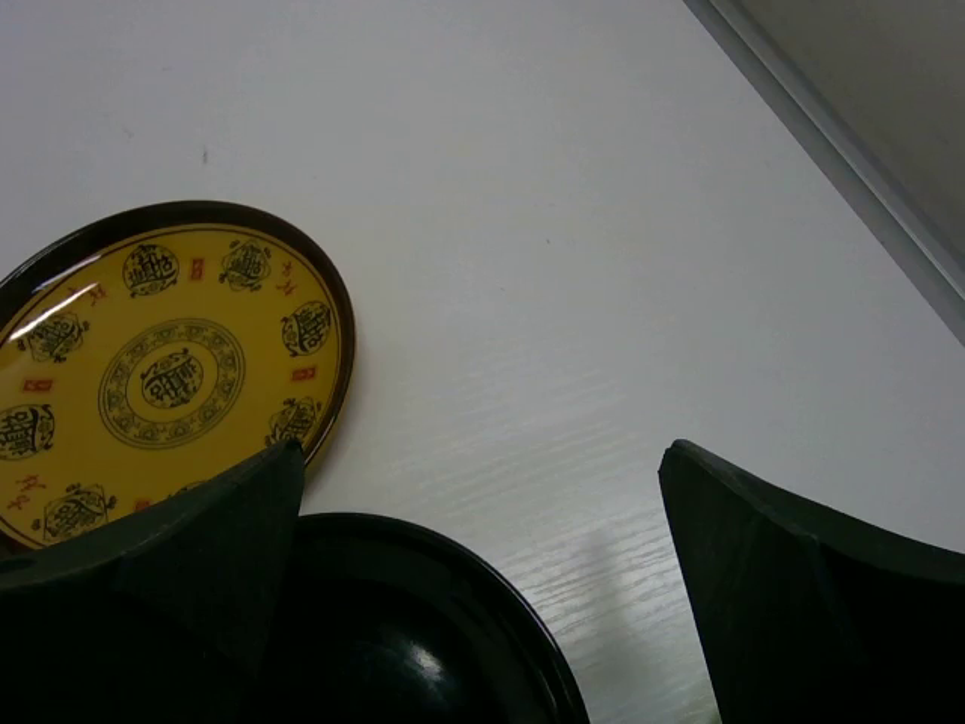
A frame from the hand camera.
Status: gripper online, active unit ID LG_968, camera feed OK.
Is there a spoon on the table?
No, there's no spoon.
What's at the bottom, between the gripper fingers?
It is a shiny, round black dish.
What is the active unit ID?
LG_968
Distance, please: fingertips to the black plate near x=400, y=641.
Approx. 7.4 centimetres
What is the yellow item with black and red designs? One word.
Plate
